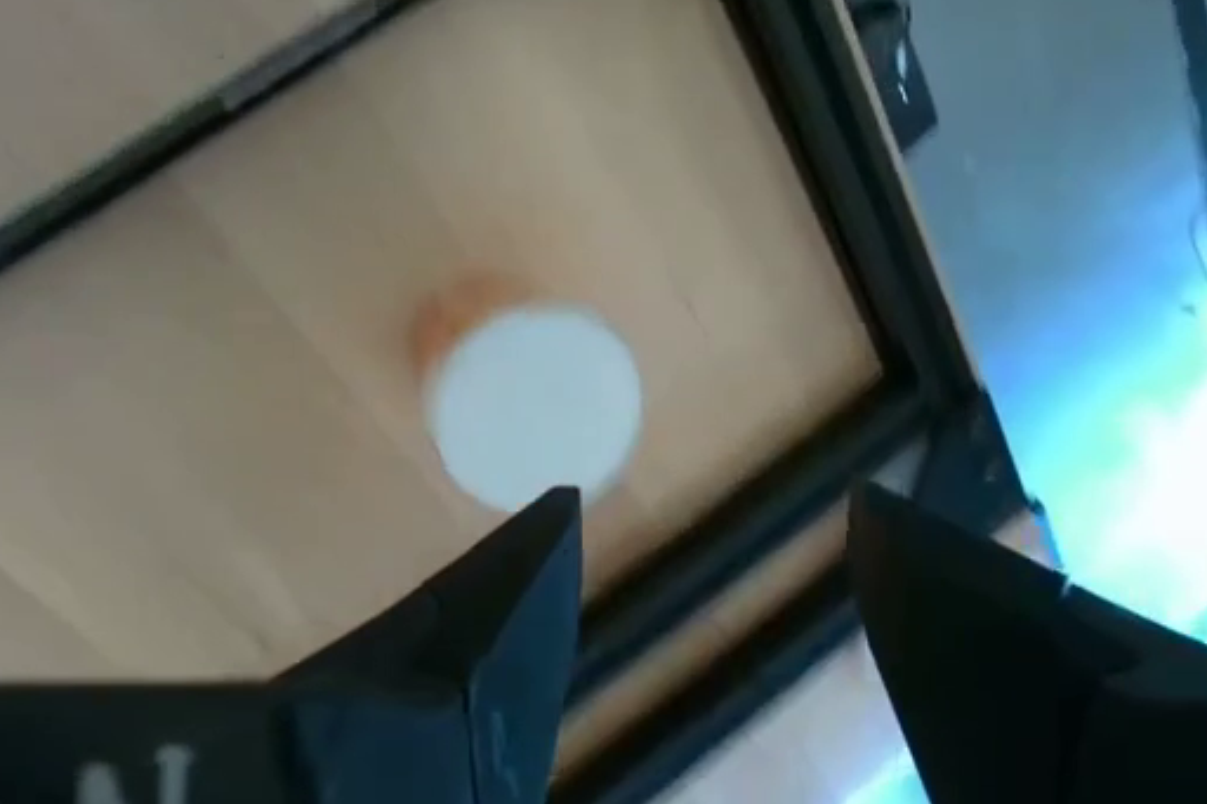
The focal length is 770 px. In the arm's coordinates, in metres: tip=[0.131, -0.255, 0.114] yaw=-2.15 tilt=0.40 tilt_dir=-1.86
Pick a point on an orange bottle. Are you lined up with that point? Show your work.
Orange bottle: pixel (533, 402)
Spot straight below the gripper: (582, 434)
Offset right in the picture ≈ -0.010 m
Offset up in the picture ≈ 0.008 m
Picture right, in the arm's axes = (cos(yaw), sin(yaw)) = (cos(-2.15), sin(-2.15)) = (-0.547, -0.837)
Picture up, in the arm's axes = (-sin(yaw), cos(yaw)) = (0.837, -0.547)
Move = offset right · picture right + offset up · picture up = -0.010 · (-0.547, -0.837) + 0.008 · (0.837, -0.547) = (0.012, 0.004) m
New position = tip + move = (0.131, -0.255) + (0.012, 0.004) = (0.143, -0.251) m
Length of the move = √(0.012² + 0.004²) = 0.013 m
Lined up (within 0.02 m)? 0.013 < 0.02, so yes
